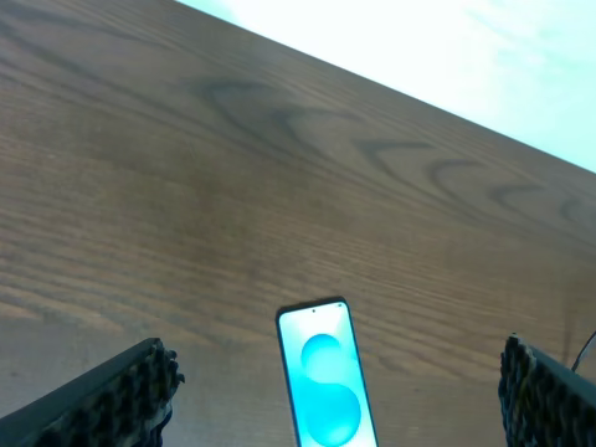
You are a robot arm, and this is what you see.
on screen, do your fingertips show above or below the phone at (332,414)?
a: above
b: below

a

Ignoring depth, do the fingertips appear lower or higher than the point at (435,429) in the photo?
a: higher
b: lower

a

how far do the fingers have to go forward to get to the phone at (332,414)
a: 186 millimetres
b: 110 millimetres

a

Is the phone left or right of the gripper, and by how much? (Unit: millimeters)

9 millimetres left.

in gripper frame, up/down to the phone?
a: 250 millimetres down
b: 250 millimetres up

a

